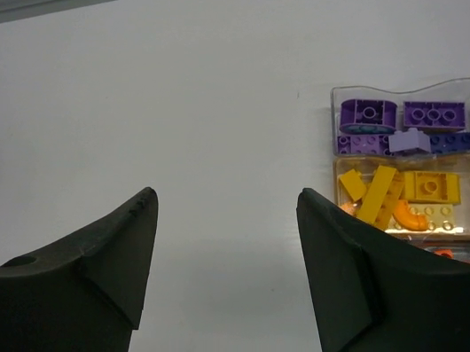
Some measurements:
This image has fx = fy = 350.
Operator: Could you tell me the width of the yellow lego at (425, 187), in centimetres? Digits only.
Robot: 3.3
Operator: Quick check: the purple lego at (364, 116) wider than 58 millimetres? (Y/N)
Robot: N
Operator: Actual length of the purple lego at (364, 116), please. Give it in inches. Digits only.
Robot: 2.4
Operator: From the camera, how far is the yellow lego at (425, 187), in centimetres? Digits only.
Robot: 37.2
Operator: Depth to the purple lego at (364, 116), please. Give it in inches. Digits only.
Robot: 15.5
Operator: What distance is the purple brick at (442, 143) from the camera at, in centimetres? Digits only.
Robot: 38.7
